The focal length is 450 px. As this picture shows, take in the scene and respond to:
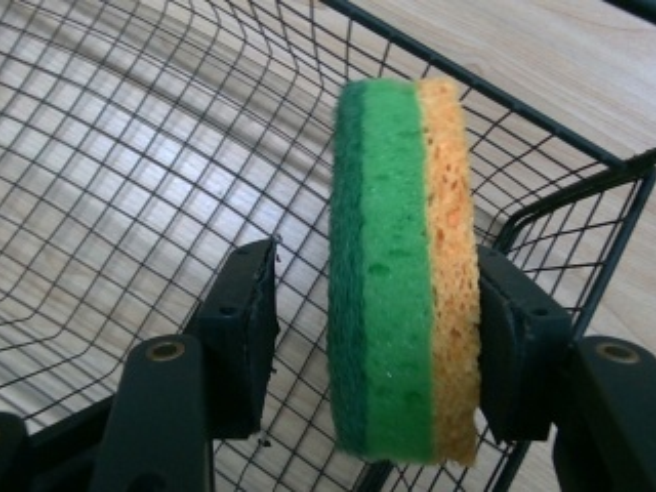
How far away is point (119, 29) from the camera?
198mm

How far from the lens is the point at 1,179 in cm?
18.5

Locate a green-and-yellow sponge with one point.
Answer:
(406, 267)

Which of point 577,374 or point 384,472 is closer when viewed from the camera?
point 577,374

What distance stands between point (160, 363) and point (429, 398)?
41mm

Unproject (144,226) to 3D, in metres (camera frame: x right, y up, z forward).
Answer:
(-0.076, 0.008, 0.183)

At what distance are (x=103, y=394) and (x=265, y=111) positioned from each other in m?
0.133

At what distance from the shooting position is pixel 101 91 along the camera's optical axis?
193 mm

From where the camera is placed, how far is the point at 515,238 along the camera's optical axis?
18.3 centimetres

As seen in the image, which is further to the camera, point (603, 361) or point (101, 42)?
point (101, 42)

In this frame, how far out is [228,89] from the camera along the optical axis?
0.636ft

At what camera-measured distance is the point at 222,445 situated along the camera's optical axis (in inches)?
6.73

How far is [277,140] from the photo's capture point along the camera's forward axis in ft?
0.625

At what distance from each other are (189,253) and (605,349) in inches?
5.98

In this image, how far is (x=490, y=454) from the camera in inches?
6.84

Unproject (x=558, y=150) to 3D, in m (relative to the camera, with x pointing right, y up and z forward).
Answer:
(0.099, 0.041, 0.192)

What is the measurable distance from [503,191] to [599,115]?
6.6 cm

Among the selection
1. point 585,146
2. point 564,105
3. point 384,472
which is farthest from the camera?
point 564,105
